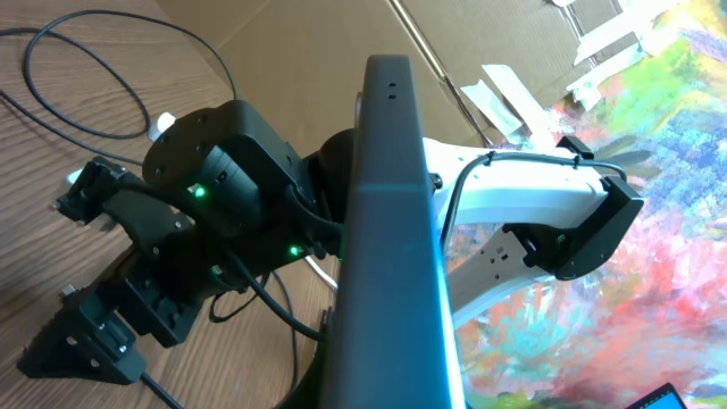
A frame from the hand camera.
From the camera's viewpoint, is the point at <533, 44> closer in than the point at <91, 96>?
[a] No
[b] Yes
Answer: [a]
Between the point at <222, 130> and the point at <211, 273>, which is nearer the lens?
[a] the point at <222, 130>
[b] the point at <211, 273>
Answer: [a]
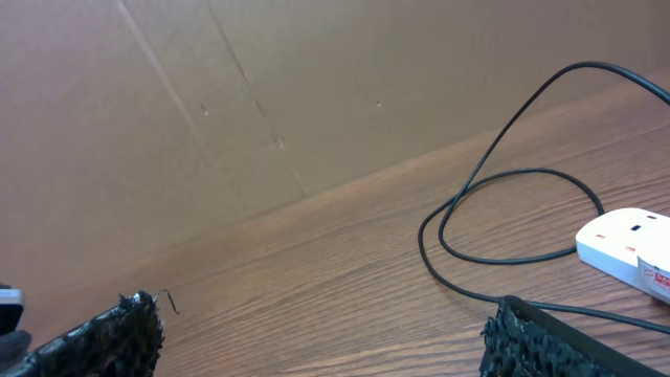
From the camera's viewpoint, is the point at <354, 318> closer in than the point at <606, 84>?
[a] No
[b] Yes
Answer: [b]
Between the point at <599, 314> and the point at <171, 253>, which is nearer the lens?
[a] the point at <171, 253>
[b] the point at <599, 314>
Answer: [b]
